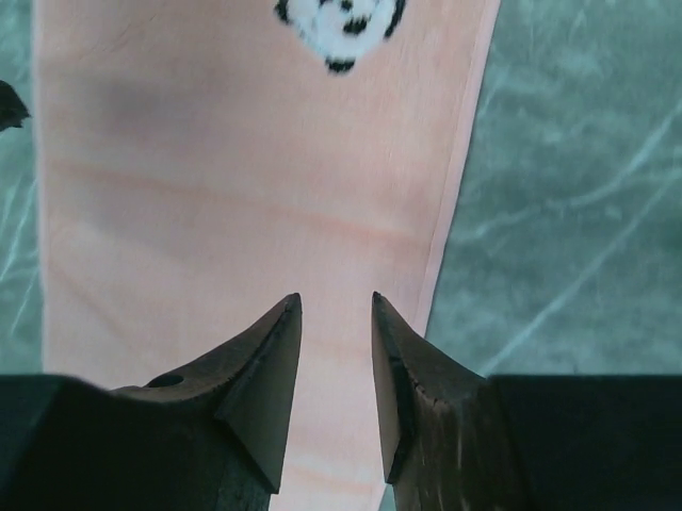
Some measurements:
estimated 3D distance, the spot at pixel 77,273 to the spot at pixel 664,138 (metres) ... 0.346
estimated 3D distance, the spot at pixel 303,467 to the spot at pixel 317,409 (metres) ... 0.049
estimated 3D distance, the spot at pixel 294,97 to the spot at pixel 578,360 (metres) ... 0.214
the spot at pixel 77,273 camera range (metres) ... 0.273
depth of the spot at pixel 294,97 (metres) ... 0.223
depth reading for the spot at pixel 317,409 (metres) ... 0.270
